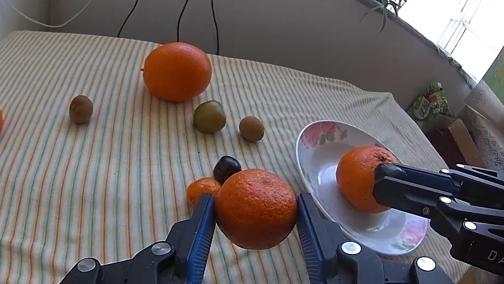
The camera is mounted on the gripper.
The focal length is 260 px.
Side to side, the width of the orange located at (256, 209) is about 3 cm.
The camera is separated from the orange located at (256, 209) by 9 cm.
